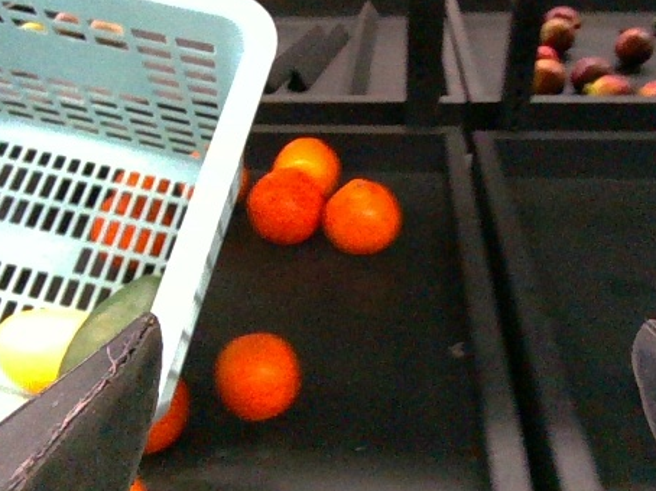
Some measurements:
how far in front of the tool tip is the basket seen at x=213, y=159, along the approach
0.201 m

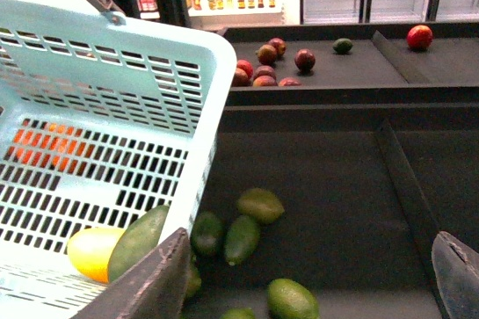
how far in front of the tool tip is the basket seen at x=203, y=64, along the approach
0.286 m

